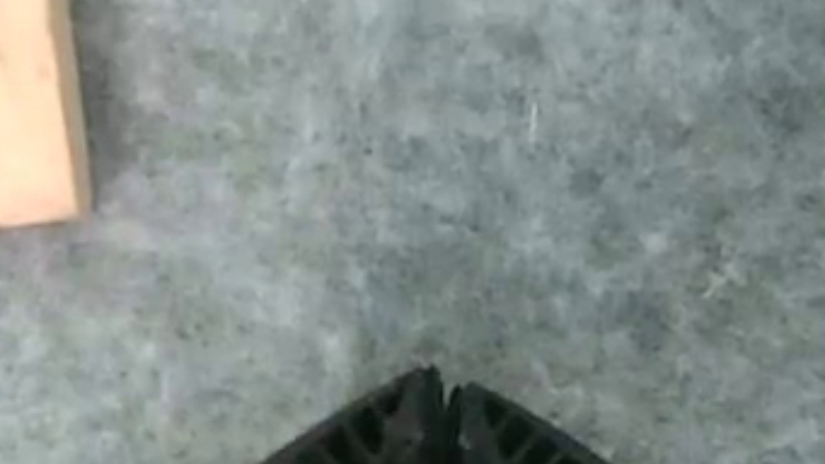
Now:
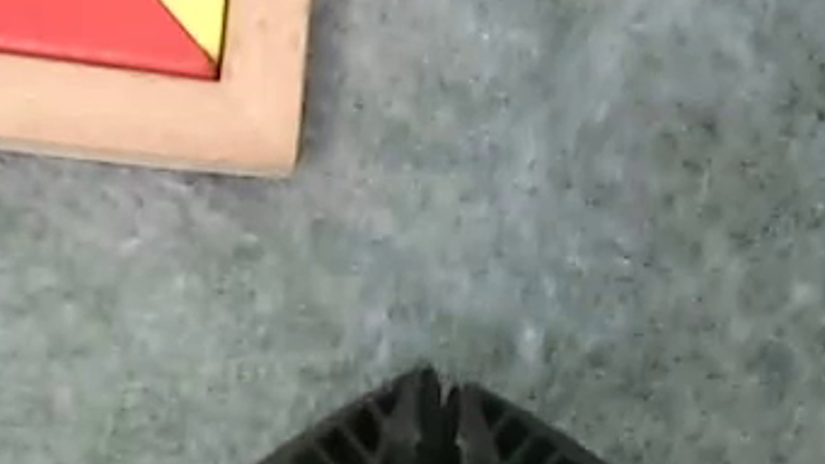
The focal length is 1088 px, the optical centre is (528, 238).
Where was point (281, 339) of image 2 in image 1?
[113, 387]
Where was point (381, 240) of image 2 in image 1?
[202, 264]
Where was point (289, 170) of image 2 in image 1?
[75, 212]
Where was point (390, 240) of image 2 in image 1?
[213, 262]
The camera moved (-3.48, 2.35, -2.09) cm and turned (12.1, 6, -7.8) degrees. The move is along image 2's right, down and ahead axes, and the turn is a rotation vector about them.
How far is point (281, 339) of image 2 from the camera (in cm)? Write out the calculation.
Same point in image 1: (113, 387)
Lens distortion: small
Without the rotation = (113, 387) rotated by (-12.1, -6, 7.8) degrees = (-83, 572)
Shift in x = -83 - 281 = -364 px
Pixels from centre = -83 - 528 = -611 px
Depth = (focal length * move right - pixels from centre * move ahead) / shift = (1088 * (-3.48) - (-611) * (-2.09)) / (-364) = (-3786.24 - 1276.99) / (-364) = -5063.23 / (-364) = 13.9 cm
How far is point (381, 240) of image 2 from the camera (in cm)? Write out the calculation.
Same point in image 1: (202, 264)
Lens distortion: small
Without the rotation = (202, 264) rotated by (-12.1, -6, 7.8) degrees = (47, 447)
Shift in x = 47 - 381 = -334 px
Pixels from centre = 47 - 528 = -481 px
Depth = (focal length * move right - pixels from centre * move ahead) / shift = (1088 * (-3.48) - (-481) * (-2.09)) / (-334) = (-3786.24 - 1005.29) / (-334) = -4791.53 / (-334) = 14.3 cm
